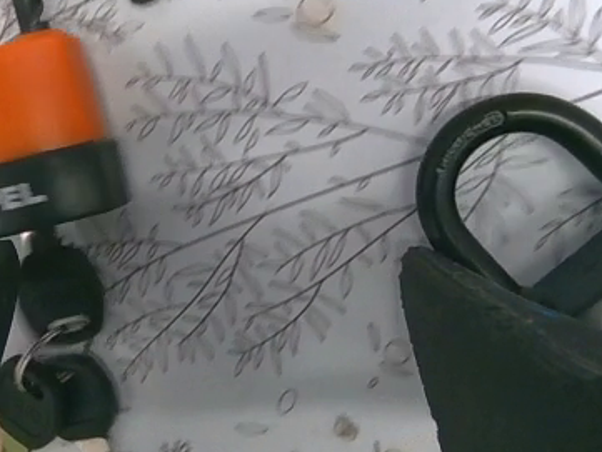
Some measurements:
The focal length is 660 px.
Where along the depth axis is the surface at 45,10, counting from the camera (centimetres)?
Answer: Roughly 14.8 cm.
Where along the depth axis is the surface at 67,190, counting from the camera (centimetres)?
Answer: Roughly 13.3 cm.
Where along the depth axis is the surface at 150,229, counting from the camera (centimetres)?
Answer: Roughly 16.0 cm.
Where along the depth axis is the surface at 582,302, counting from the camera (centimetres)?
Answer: Roughly 13.5 cm.
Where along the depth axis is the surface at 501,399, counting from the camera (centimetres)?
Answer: Roughly 10.6 cm.
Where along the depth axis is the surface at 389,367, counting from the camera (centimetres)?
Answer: Roughly 16.5 cm.
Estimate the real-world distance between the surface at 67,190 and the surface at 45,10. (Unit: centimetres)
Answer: Close to 4.9 cm.
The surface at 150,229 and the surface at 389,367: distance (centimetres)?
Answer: Around 6.7 cm.
